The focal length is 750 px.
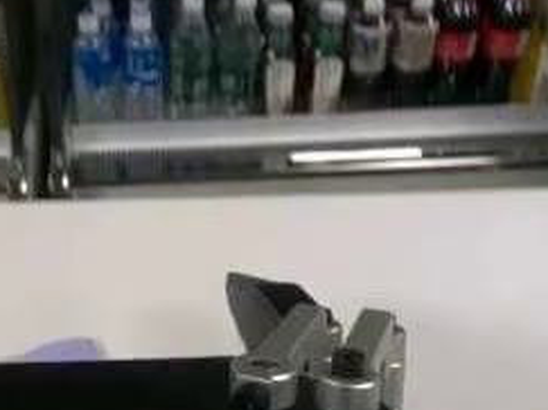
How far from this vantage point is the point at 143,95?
1.206m

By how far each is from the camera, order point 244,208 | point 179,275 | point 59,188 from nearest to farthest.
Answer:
1. point 179,275
2. point 244,208
3. point 59,188

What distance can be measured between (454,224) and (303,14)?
2.994 ft

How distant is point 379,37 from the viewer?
1.221 metres

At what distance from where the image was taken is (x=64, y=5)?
1138 mm

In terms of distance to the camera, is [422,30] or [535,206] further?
[422,30]

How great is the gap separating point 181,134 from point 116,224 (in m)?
0.853

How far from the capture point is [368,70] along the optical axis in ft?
4.118

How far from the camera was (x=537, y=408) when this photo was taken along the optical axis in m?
0.299

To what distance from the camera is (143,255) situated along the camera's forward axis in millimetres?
347

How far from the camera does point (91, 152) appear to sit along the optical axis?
1.164m

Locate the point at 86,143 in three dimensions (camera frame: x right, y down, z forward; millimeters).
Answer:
(-301, -100, 1172)

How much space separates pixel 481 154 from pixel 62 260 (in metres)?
1.062

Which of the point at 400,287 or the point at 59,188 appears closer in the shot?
the point at 400,287

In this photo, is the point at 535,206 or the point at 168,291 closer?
the point at 168,291

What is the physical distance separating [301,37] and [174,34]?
0.698ft

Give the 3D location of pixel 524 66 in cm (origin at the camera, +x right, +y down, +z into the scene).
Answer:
(39.2, -22.6, 131.9)

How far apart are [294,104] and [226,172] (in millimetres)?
160

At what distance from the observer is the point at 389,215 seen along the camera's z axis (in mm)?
389

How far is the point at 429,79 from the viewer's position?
129.9 cm

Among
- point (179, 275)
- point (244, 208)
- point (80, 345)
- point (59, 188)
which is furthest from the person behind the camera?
point (59, 188)

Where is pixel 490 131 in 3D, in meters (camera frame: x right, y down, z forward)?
(0.330, -0.117, 1.279)

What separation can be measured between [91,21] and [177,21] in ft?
0.446
